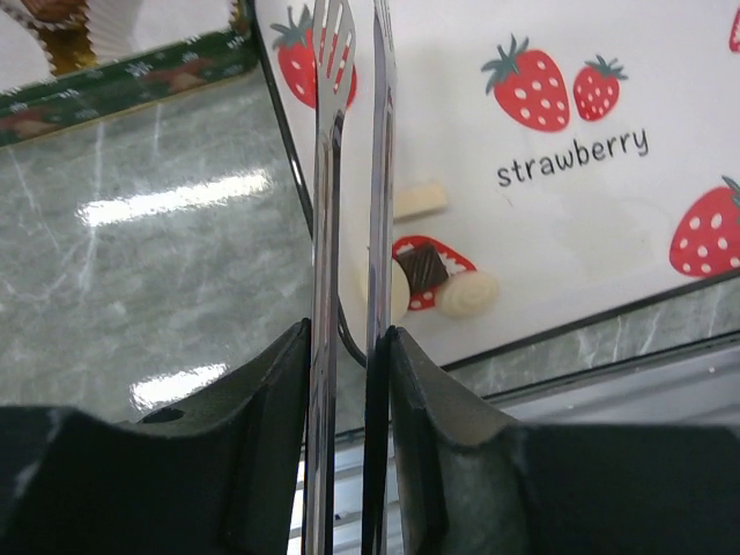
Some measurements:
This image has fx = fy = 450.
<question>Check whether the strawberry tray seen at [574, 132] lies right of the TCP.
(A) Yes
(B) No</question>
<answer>A</answer>
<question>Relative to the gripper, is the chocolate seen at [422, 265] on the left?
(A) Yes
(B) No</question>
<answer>B</answer>
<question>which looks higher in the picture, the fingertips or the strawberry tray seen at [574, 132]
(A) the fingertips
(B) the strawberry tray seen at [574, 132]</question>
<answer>B</answer>
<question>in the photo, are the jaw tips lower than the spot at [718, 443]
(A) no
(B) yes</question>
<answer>A</answer>
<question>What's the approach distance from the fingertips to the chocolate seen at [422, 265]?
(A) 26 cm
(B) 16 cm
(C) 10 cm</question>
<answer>C</answer>
